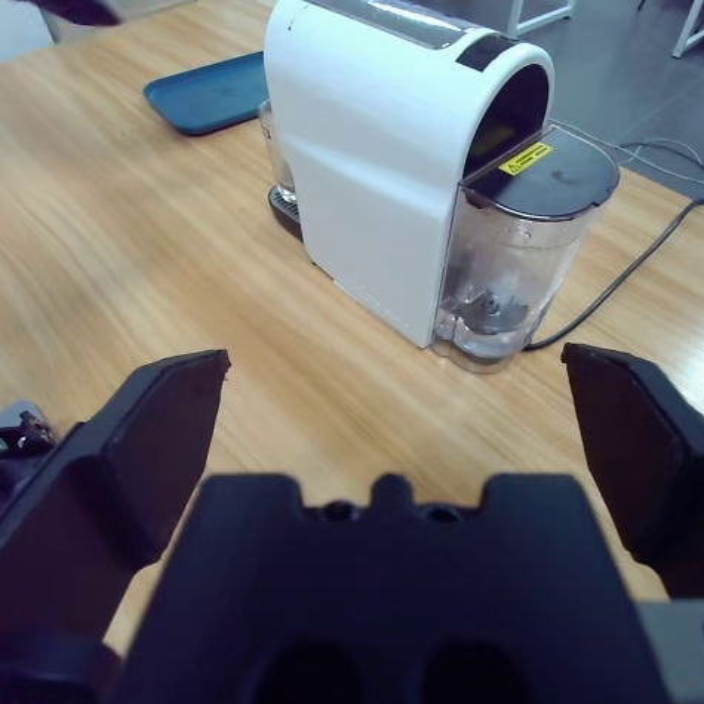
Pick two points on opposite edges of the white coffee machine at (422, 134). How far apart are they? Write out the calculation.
Physical size ≈ 23.7 cm
Endpoints: (338, 285), (483, 28)
Apparent size = √((483 - 338)² + (285 - 28)²) = 295 px
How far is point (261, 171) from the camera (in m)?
0.55
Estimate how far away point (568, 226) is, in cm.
25.7
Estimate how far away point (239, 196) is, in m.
0.52
